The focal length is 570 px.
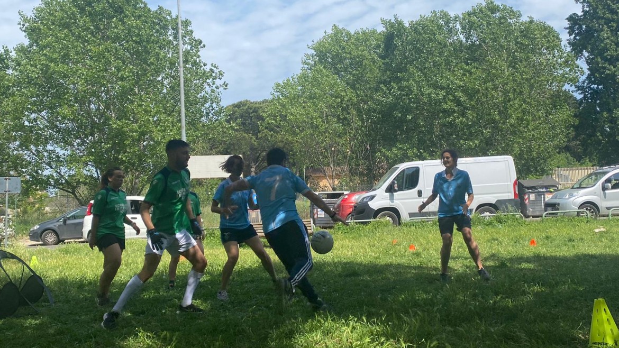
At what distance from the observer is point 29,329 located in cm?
541

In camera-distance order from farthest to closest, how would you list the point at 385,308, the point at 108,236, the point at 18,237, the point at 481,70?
the point at 481,70 > the point at 18,237 > the point at 108,236 > the point at 385,308

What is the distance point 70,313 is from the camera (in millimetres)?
6109

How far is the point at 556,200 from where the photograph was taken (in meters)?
18.3

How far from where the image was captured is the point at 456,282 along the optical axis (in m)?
6.72

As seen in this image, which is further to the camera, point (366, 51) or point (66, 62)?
point (366, 51)

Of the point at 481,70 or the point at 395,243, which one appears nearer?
the point at 395,243

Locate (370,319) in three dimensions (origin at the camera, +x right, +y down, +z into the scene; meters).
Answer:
(0.53, 1.27, 4.98)

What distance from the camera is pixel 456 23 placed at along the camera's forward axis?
39.0 meters

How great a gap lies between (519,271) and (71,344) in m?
5.60

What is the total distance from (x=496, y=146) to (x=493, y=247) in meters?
20.7

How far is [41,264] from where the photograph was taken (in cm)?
1116

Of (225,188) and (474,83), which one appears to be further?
(474,83)

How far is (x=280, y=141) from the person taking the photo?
45.8 metres

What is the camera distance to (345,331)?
15.1ft

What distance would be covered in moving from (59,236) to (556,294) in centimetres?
1825

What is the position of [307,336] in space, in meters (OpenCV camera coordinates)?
(-0.02, 1.29, 4.54)

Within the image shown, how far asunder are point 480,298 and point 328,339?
2035 millimetres

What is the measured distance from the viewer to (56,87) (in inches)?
1037

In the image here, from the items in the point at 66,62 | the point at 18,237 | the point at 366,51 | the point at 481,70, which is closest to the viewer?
the point at 18,237

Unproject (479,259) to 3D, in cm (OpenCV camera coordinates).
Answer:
(215, 108, 722)

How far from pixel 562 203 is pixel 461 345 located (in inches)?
602

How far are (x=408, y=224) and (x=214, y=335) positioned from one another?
457 inches
